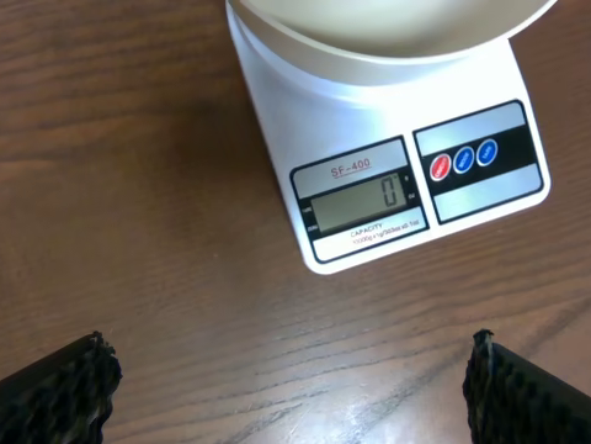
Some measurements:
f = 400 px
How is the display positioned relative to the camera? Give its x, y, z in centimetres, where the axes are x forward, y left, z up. (22.3, -4.2, 1.3)
